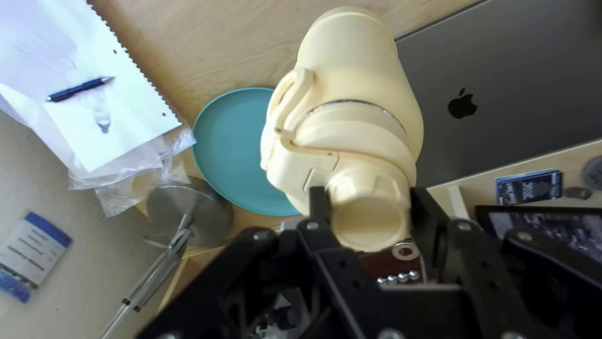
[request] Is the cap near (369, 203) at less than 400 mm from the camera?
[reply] Yes.
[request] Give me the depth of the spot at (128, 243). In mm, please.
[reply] The spot at (128, 243) sits about 826 mm away.
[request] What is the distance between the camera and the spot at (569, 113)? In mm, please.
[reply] Approximately 469 mm.
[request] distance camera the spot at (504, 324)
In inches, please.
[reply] That's 2.9 in.
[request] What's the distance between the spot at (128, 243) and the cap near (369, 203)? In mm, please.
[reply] Somewhere around 823 mm.
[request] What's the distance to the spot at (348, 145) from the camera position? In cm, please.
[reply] Roughly 16.9 cm.
